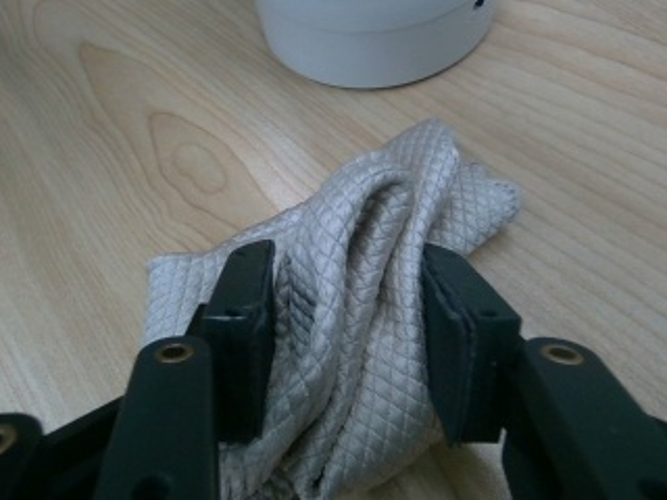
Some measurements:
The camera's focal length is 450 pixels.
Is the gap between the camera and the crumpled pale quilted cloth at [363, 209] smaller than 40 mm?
no

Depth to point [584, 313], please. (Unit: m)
0.112 m

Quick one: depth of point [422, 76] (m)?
0.146 m

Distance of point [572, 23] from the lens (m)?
0.153 m

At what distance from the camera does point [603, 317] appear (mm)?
111 mm

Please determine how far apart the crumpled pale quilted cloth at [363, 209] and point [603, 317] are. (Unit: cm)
6.9 cm

